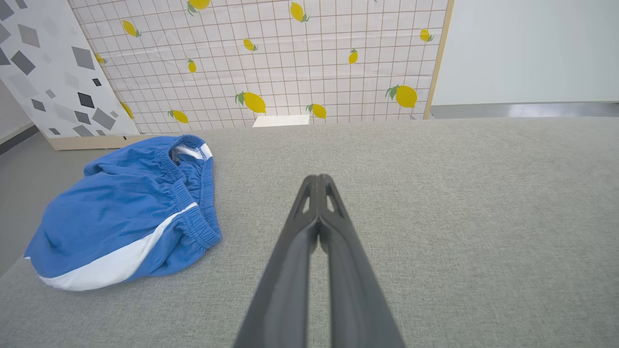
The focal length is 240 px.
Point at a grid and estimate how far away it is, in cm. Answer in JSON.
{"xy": [297, 71], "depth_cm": 86.7}
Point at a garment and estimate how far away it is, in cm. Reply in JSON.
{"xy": [129, 227], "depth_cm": 22.8}
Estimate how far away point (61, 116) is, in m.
1.067
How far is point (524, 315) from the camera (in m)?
0.172
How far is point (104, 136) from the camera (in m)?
1.126
